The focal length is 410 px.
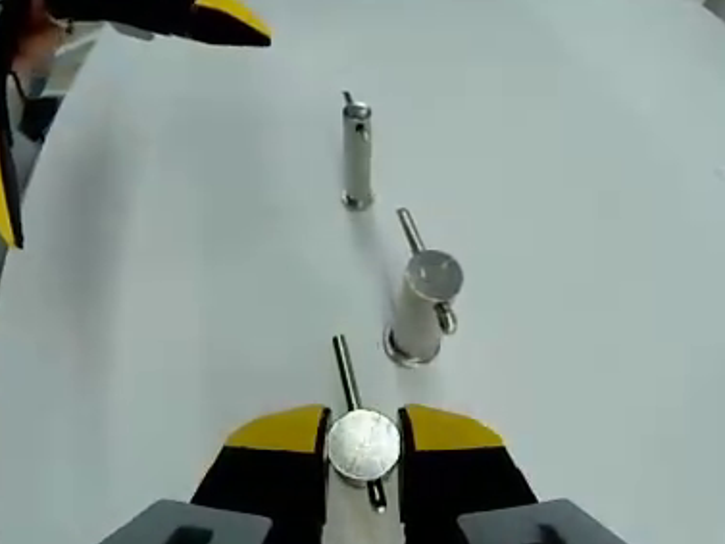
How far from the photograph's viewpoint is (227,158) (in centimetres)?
24.5

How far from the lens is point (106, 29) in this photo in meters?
0.369

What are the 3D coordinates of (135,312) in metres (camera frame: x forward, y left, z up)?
(0.190, 0.118, -0.024)

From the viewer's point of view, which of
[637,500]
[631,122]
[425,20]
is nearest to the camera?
[637,500]

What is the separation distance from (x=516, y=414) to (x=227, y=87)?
29.8cm

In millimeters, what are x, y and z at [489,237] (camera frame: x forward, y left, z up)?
(215, -69, 18)

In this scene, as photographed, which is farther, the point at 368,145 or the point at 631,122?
the point at 631,122

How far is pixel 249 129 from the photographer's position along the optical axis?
0.850 ft

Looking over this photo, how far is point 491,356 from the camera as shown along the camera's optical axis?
18.2cm

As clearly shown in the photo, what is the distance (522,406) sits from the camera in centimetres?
17.0

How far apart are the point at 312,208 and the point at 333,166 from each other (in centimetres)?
3.5

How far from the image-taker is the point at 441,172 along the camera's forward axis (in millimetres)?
239

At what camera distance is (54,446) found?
14.9cm

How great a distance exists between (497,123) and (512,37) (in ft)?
0.494

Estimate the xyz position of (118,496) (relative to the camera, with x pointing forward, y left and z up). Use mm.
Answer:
(143, 109, -108)

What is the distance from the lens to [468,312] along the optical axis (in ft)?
0.635

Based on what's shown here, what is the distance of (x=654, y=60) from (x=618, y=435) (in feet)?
1.404

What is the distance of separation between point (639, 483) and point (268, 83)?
356mm

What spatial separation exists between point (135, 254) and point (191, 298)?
4.9 cm

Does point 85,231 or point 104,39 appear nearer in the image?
point 85,231

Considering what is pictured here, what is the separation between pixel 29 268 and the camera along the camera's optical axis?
20.0 cm

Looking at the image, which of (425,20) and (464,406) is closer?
(464,406)

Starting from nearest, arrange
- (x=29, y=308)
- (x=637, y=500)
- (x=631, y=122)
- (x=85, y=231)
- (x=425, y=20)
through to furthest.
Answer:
(x=637, y=500), (x=29, y=308), (x=85, y=231), (x=631, y=122), (x=425, y=20)
